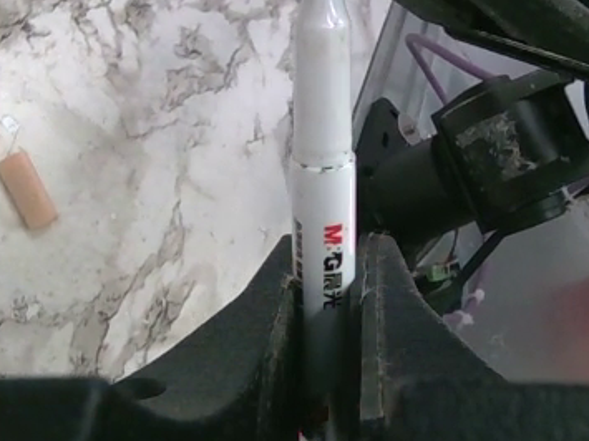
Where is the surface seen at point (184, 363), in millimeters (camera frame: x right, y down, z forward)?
(-12, 16, 84)

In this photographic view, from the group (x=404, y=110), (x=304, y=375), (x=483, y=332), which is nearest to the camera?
(x=304, y=375)

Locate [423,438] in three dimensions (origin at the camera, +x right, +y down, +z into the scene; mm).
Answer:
(6, 10, 33)

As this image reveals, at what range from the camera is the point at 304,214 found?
10.5 centimetres

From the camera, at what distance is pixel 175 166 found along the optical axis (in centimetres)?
37.1

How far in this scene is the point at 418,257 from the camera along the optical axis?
0.50 metres

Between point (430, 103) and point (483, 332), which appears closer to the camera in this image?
point (483, 332)

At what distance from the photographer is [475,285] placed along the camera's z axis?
551 millimetres

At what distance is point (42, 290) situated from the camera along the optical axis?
0.970ft

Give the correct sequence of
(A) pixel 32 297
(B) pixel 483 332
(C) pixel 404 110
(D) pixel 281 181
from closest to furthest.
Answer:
(A) pixel 32 297 < (D) pixel 281 181 < (B) pixel 483 332 < (C) pixel 404 110

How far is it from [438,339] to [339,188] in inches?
1.05

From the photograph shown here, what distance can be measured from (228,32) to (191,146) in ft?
0.32

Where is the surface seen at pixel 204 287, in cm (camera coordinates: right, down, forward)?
(-4.2, 3.2, 35.8)

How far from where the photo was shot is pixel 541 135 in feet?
1.27

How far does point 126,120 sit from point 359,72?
0.24 metres

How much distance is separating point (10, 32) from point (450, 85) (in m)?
0.44

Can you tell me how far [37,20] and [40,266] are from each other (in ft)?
0.39

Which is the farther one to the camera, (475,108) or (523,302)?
(523,302)

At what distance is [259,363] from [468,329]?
1.521 feet

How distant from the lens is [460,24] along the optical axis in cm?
13.4

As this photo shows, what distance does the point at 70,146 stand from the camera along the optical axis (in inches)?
12.93

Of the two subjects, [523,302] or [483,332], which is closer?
[483,332]

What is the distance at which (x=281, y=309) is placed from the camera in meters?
0.10
